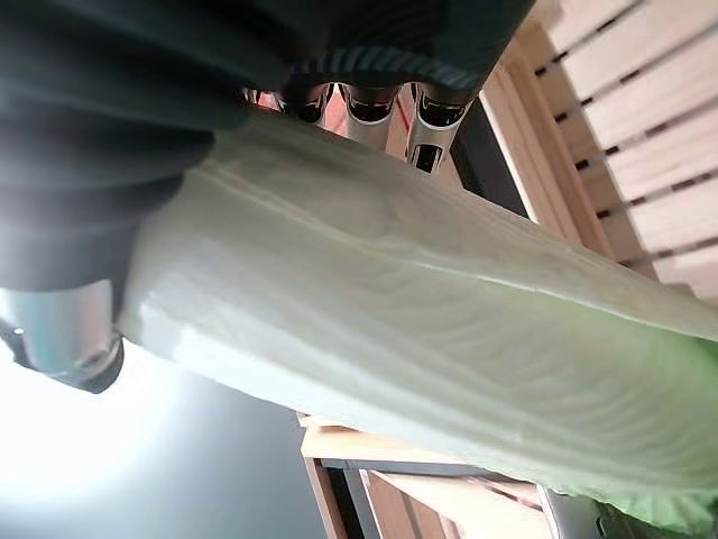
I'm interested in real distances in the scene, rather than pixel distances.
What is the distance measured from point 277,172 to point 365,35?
0.115 ft

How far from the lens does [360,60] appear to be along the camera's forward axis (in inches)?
2.81

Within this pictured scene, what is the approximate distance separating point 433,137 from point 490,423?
92mm

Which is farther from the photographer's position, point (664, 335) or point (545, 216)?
point (545, 216)

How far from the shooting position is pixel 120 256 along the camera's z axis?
73mm

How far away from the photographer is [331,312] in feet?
0.287

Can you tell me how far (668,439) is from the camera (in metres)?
0.126

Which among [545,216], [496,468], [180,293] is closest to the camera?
[180,293]

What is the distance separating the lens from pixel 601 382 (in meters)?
0.108

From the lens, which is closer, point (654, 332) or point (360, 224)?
point (360, 224)

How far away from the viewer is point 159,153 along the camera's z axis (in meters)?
0.061

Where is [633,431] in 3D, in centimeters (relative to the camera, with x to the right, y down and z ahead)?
(9.5, 4.7, 11.5)

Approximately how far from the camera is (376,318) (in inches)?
3.54

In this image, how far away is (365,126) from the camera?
126 mm

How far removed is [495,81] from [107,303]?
559mm

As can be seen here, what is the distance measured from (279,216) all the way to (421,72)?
1.71 inches

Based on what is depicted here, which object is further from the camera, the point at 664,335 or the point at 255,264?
the point at 664,335

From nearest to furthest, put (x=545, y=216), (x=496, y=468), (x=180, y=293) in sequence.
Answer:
(x=180, y=293), (x=496, y=468), (x=545, y=216)

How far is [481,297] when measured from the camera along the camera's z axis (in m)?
0.097

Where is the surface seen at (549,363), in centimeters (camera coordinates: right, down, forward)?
(6.0, 2.2, 10.2)

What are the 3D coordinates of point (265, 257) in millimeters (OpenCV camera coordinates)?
(-18, -7, 84)

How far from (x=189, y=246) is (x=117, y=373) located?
3.5 cm
